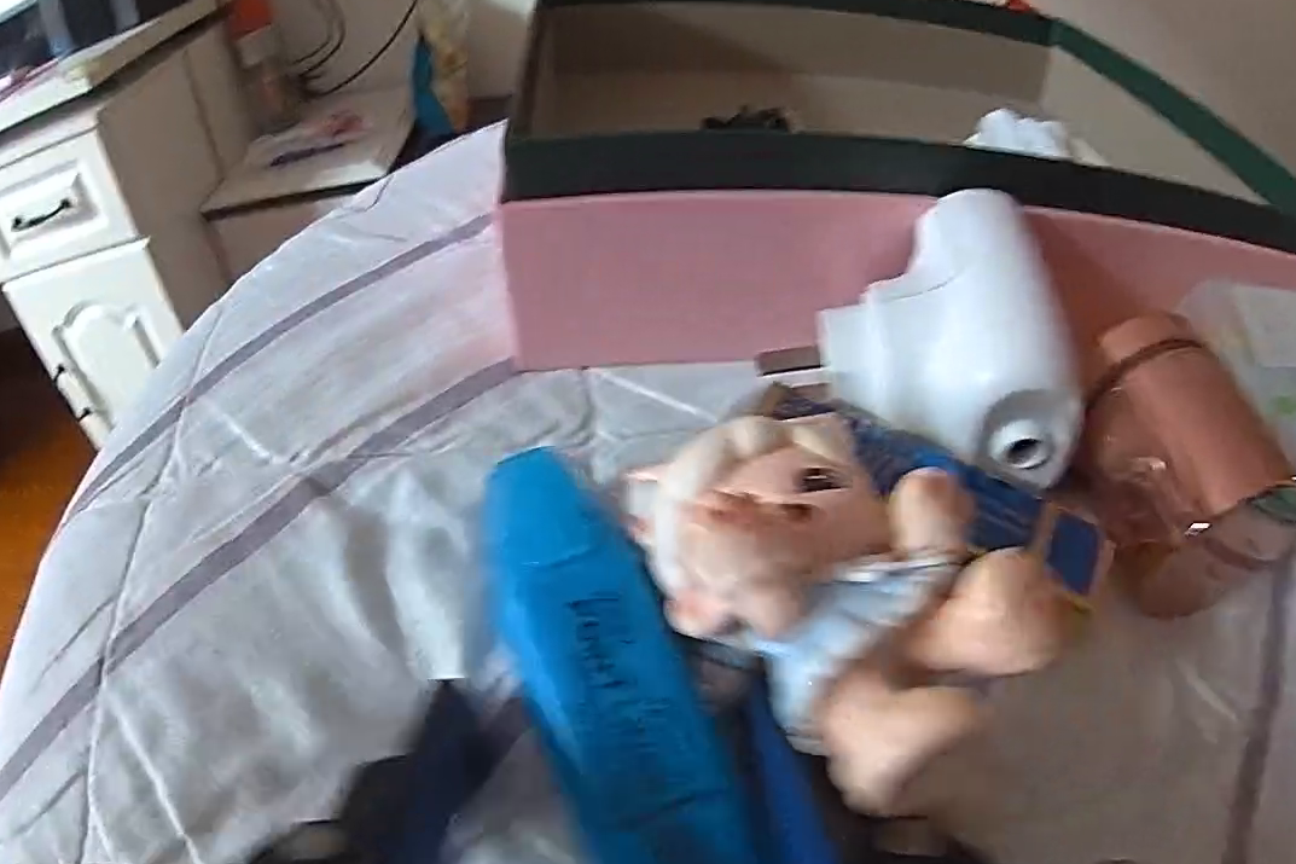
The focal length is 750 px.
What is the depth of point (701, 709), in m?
0.105
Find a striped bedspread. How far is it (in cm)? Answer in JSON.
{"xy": [259, 580], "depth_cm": 13.7}
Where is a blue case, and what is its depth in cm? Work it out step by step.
Pixel: (649, 777)
Edge pixels: (551, 760), (700, 701)
Size in the image = √((700 − 551)² + (760 − 701)²) = 160 px
Actual size ≈ 2.3 cm
Distance from the camera = focal length × actual size / size in the image = 750 × 2.3 / 160 = 10.8 cm
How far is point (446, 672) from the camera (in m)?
0.124
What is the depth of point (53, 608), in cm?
13.6
